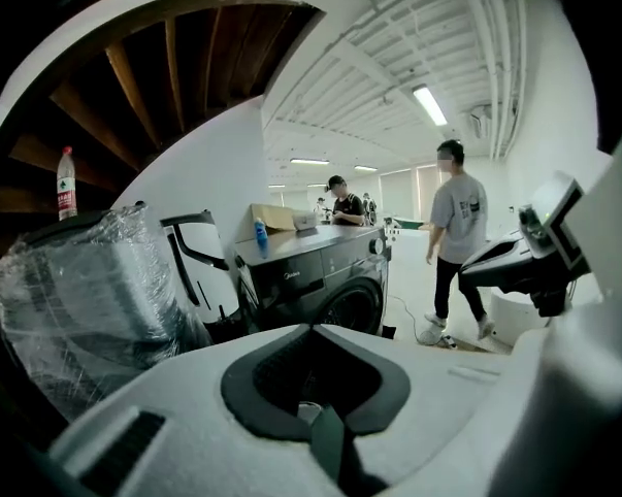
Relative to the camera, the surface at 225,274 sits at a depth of 110.4 cm.
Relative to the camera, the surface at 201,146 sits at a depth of 119.4 cm.
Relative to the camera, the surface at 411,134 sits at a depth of 272.5 cm.
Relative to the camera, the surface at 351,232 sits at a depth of 62.2 cm.
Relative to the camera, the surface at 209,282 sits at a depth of 102.6 cm.
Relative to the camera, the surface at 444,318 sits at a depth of 129.2 cm.
